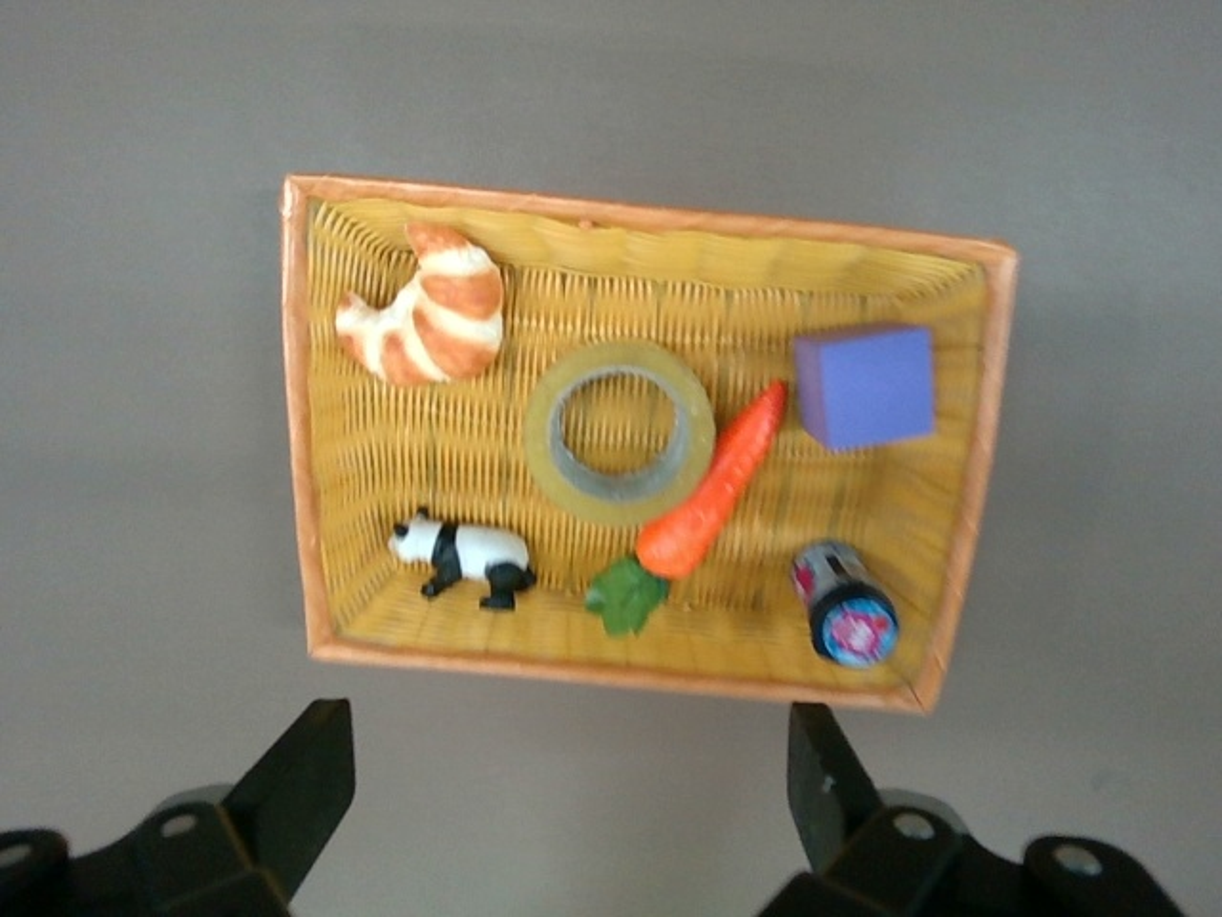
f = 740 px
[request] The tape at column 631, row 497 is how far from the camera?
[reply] around 0.451 m
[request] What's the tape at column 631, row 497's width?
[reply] around 0.111 m
